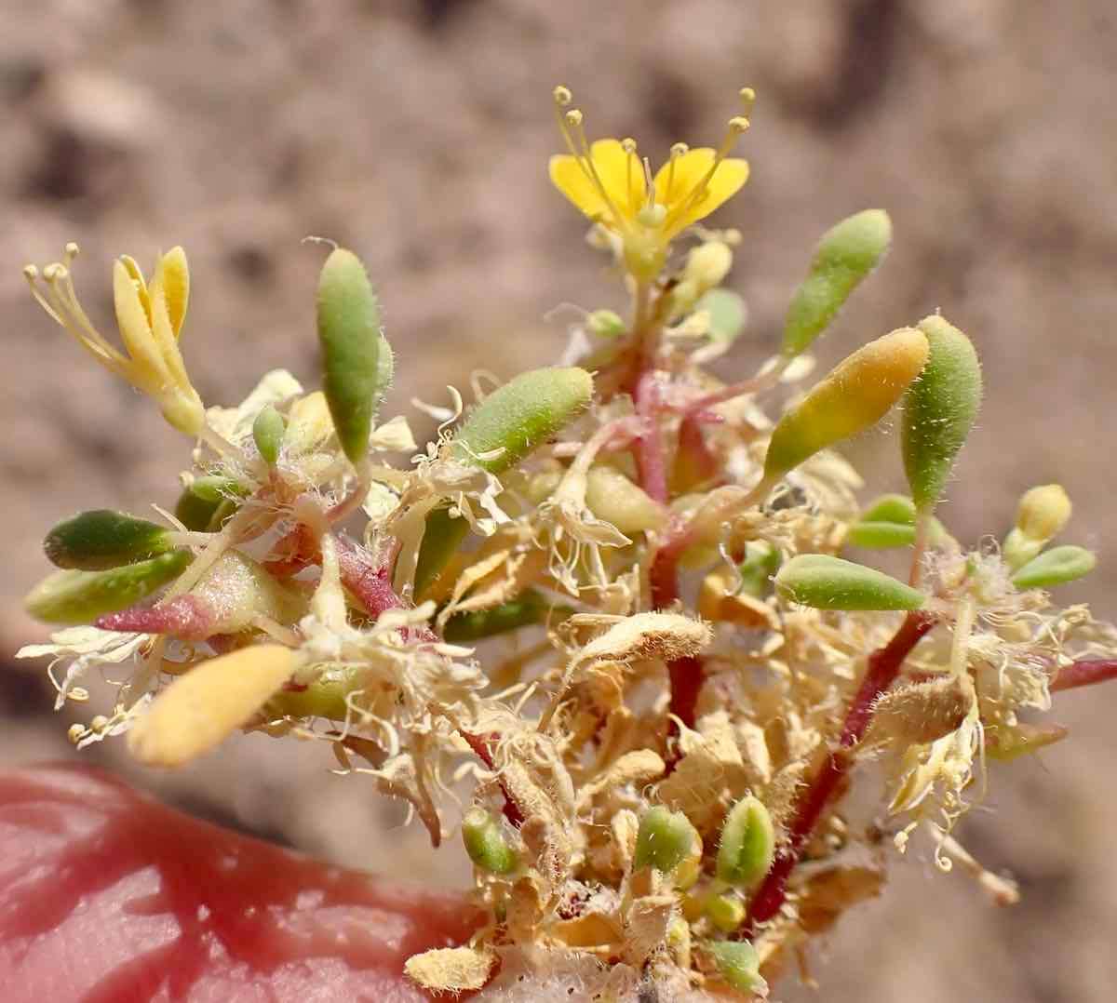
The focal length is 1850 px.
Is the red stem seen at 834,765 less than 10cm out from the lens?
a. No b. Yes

b.

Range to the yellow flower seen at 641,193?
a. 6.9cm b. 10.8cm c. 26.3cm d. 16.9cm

a.

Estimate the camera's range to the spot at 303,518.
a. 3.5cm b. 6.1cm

b.

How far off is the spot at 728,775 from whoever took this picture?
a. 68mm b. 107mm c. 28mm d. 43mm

a.

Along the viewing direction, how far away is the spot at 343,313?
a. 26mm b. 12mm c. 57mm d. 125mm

c.

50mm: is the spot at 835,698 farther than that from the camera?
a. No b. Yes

b.

